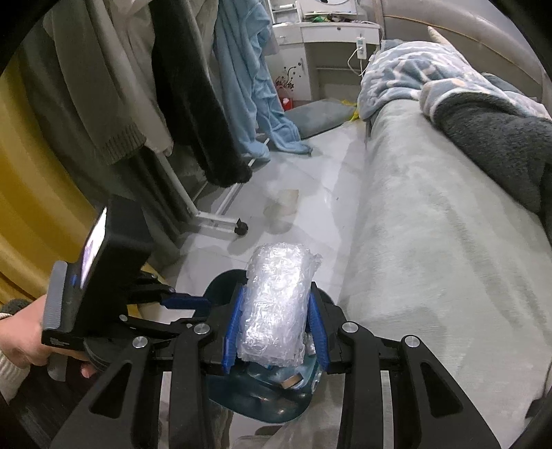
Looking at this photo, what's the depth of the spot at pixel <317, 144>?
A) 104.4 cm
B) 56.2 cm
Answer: A) 104.4 cm
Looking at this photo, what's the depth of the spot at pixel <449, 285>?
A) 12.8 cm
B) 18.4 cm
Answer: A) 12.8 cm
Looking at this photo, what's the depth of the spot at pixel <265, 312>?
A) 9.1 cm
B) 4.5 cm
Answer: A) 9.1 cm
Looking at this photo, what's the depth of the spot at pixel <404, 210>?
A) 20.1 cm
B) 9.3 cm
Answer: A) 20.1 cm
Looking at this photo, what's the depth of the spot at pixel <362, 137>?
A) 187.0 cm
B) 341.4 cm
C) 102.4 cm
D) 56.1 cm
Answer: C) 102.4 cm
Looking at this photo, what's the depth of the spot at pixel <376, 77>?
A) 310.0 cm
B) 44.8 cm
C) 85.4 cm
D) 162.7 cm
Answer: B) 44.8 cm
